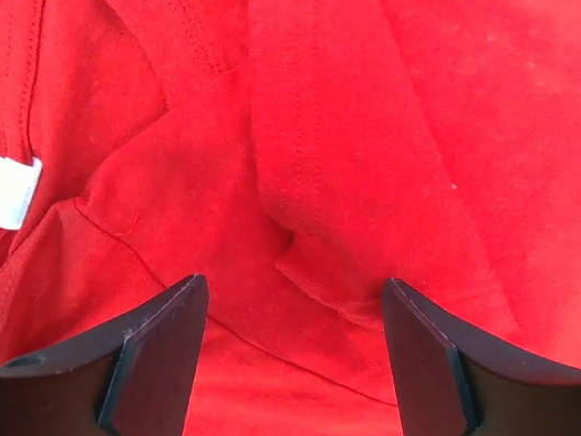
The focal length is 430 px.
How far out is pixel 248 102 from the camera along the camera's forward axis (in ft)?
0.487

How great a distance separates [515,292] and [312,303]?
77 mm

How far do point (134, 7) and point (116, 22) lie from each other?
1.0 cm

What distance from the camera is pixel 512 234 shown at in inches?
6.14

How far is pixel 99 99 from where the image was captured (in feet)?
0.504

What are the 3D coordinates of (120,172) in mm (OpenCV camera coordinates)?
(-61, -16, 155)

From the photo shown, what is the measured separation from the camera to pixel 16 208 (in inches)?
6.16

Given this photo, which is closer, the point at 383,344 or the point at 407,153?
the point at 407,153

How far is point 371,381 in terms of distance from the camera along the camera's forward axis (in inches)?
6.71

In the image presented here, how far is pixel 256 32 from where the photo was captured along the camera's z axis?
0.138 metres

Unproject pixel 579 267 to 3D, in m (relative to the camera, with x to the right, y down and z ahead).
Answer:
(0.110, 0.019, 0.160)

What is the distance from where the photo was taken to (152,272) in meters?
0.163

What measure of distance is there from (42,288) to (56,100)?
0.069 meters

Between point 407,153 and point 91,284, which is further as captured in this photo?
point 91,284

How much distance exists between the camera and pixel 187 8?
141 millimetres

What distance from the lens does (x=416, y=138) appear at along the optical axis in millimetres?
144

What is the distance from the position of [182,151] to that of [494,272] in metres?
0.120

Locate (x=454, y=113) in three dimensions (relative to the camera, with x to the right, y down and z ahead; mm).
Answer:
(57, -36, 149)

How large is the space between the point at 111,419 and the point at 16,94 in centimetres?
12.5

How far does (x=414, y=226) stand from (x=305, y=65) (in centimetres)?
6.4
